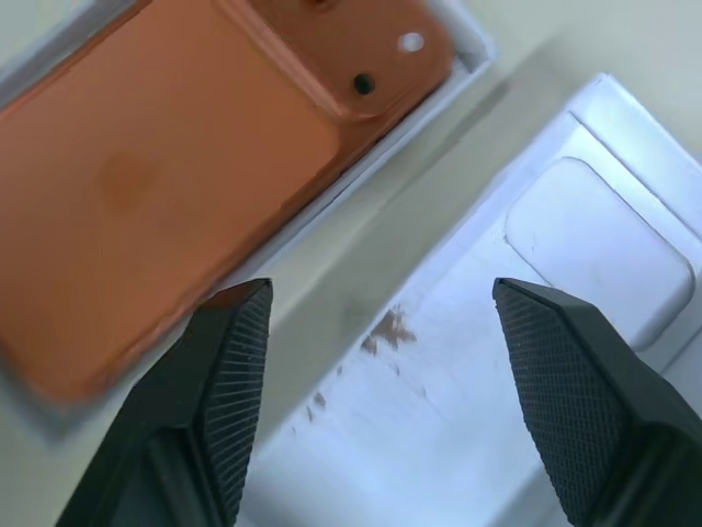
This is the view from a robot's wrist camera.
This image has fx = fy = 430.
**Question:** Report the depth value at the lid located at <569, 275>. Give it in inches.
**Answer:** Close to 5.9 inches.

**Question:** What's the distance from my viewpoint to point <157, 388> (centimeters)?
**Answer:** Approximately 6.2 centimeters.

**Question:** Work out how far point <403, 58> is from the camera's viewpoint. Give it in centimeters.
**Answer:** Roughly 13.7 centimeters.

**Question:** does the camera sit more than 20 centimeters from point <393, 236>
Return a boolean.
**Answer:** False

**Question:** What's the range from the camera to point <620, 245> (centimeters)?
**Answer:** Approximately 15.3 centimeters.

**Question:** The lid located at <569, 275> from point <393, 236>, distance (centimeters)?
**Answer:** Around 6.3 centimeters, point to point.

